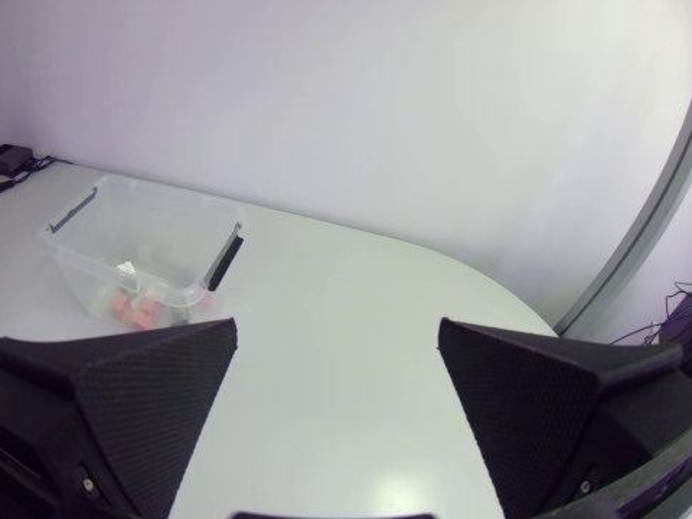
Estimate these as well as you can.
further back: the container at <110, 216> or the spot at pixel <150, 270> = the spot at pixel <150, 270>
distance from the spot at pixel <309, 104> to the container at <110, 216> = 44.6 cm
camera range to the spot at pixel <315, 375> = 47.6 cm
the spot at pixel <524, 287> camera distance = 87.7 cm
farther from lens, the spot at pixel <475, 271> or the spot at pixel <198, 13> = the spot at pixel <475, 271>
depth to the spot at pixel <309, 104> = 61.8 cm
